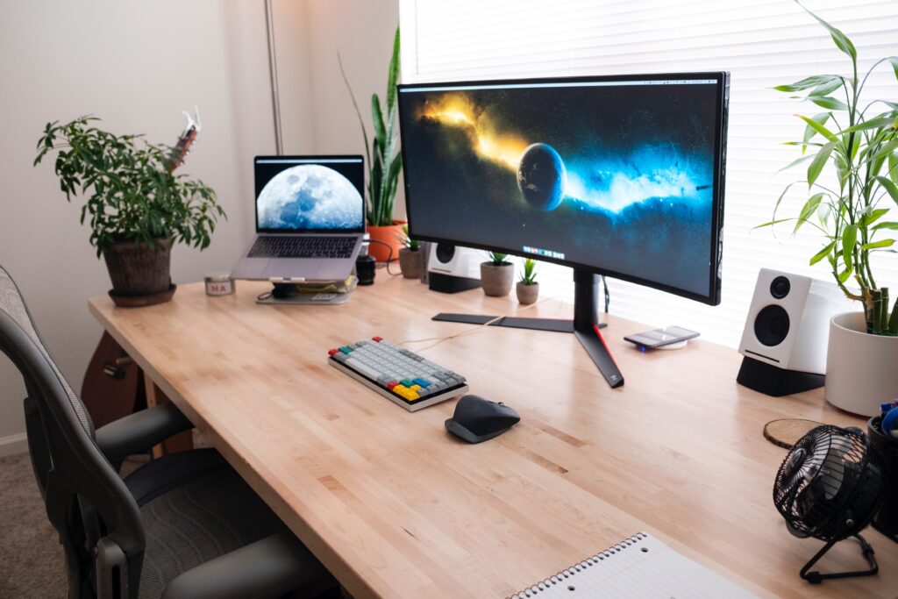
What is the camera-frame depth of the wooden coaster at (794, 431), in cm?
109.6
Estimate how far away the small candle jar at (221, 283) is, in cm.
202.7
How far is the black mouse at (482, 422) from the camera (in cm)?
110.5
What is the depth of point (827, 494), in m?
0.786
